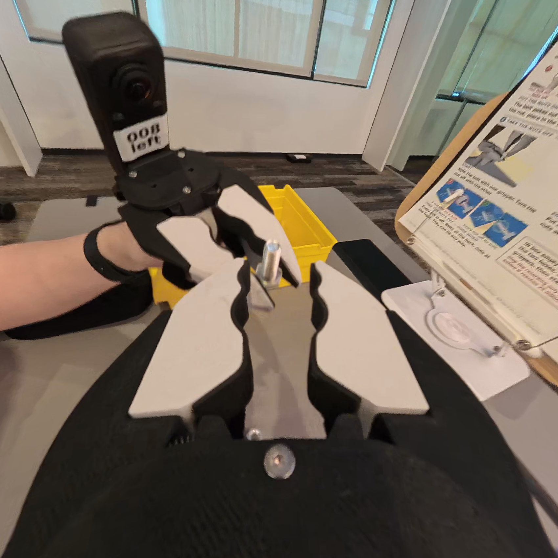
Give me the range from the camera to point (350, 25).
Approx. 248.2 centimeters
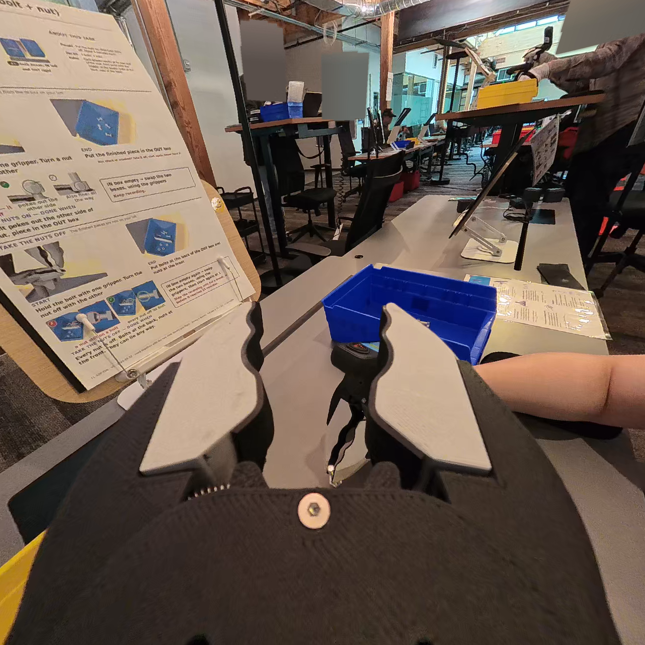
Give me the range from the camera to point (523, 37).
Approx. 457.1 centimeters
